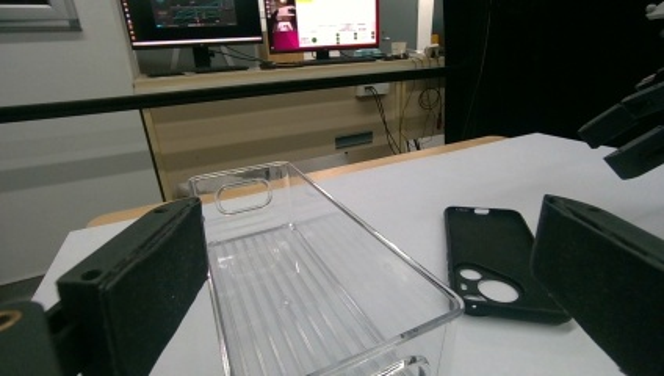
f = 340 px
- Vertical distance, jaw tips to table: 0.129 meters
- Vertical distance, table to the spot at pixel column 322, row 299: 0.000 meters
